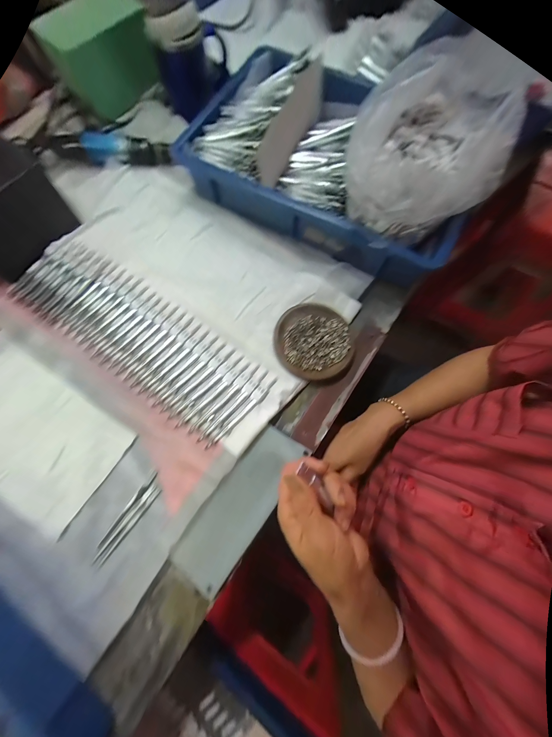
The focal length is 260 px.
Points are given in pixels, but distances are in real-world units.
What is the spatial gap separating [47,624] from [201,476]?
228 mm

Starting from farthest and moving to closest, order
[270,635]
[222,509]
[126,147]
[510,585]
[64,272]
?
[270,635] → [126,147] → [64,272] → [222,509] → [510,585]

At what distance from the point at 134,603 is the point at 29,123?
2.605 feet

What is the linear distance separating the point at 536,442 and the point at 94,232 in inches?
24.80

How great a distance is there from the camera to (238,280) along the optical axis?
0.399 m

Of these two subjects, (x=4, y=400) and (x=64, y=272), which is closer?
(x=4, y=400)

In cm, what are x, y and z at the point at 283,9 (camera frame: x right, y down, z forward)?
(1.7, -83.9, 59.6)

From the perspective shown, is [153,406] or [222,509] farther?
[153,406]

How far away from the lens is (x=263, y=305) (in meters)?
0.387

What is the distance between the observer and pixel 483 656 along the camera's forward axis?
0.170 metres

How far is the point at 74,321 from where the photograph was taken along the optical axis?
389mm

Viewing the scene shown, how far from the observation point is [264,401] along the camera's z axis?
13.63 inches

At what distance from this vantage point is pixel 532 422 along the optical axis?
0.207 meters

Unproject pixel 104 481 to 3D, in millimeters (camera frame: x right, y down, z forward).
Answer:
(-221, 145, 330)

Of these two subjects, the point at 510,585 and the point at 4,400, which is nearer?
the point at 510,585

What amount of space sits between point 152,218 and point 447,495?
0.579 m

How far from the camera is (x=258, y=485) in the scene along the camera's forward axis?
0.317 meters

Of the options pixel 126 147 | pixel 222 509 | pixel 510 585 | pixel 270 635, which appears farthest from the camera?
pixel 270 635

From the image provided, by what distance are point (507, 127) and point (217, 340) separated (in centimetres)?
44.0

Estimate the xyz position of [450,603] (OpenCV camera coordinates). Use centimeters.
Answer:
(13.5, 18.1, 19.7)

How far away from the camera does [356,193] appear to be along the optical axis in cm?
33.9

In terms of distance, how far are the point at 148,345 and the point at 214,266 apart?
0.159 meters

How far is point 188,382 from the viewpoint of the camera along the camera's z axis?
0.365m
